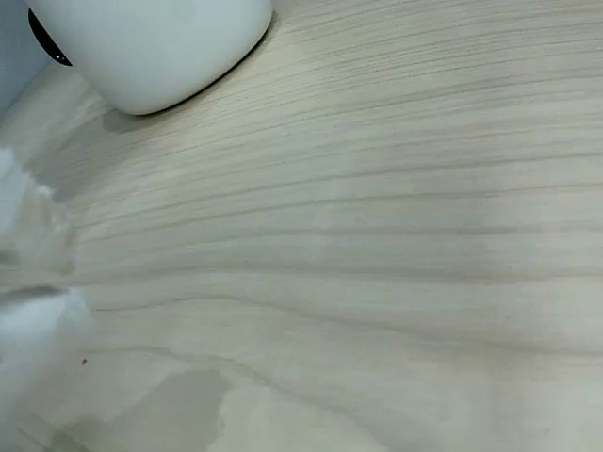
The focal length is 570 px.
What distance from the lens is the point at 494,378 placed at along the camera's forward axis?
0.243ft

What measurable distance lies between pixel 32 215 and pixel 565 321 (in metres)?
0.207

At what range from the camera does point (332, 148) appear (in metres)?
0.130

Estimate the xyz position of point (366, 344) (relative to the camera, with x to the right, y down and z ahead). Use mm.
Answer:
(6, 17, 89)

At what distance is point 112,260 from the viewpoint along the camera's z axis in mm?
145

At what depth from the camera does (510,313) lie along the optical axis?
80 mm

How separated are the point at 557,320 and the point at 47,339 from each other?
12.8 cm

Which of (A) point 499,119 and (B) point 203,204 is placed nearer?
(A) point 499,119

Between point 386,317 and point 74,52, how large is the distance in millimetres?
150

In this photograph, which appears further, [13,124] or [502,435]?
[13,124]

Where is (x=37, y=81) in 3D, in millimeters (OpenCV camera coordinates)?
(-291, -158, 466)

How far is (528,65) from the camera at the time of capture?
118 mm

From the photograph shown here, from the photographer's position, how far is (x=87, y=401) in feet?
0.362

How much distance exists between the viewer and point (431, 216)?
0.101 m

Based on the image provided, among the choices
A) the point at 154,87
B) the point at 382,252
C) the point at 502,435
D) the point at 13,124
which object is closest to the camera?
the point at 502,435

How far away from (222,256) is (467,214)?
54 mm

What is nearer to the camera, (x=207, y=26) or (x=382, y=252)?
(x=382, y=252)

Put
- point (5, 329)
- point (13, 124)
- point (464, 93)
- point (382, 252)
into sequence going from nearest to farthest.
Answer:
point (382, 252)
point (464, 93)
point (5, 329)
point (13, 124)

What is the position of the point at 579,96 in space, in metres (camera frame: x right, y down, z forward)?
(0.053, -0.030, 0.103)

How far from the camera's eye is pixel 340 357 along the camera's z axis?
0.089 metres

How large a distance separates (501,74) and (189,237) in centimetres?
8.4

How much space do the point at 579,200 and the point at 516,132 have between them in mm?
24

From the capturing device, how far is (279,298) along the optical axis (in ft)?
0.344
